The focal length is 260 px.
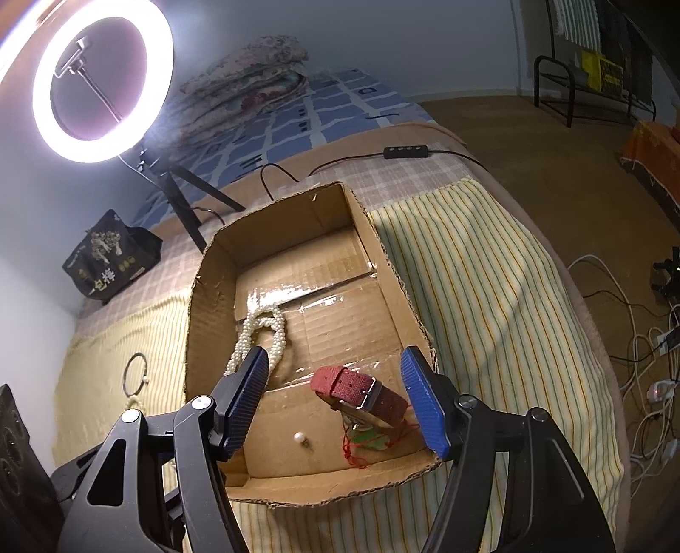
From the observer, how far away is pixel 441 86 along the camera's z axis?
1172 mm

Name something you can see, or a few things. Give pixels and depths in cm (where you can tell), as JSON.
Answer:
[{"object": "black printed bag", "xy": [110, 255], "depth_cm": 37.1}, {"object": "open cardboard box", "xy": [212, 263], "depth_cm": 26.6}, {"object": "tripod", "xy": [102, 81]}, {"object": "switch", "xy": [406, 152], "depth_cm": 35.0}, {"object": "pearl necklace", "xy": [259, 332]}, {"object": "small pearl earring", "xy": [301, 437], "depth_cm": 17.8}]

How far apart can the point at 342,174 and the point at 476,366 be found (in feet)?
1.050

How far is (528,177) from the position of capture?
704mm

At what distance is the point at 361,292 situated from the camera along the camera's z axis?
240mm

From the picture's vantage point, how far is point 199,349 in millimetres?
203

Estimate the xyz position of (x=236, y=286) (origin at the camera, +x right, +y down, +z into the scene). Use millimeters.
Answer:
(-116, 4, 294)

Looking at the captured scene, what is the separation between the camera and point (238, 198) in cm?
44.3

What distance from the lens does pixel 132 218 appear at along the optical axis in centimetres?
73.9

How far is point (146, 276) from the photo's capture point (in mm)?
415

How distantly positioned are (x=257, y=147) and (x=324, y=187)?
0.503m

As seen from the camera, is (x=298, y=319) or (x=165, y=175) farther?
(x=165, y=175)

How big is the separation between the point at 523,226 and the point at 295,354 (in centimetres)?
26.0

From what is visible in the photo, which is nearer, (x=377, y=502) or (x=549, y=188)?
(x=377, y=502)

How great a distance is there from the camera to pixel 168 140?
826 millimetres

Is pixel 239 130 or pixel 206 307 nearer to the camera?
pixel 206 307

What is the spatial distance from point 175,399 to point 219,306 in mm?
125

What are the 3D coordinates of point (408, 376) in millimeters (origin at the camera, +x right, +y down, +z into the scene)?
(31, 39, 101)
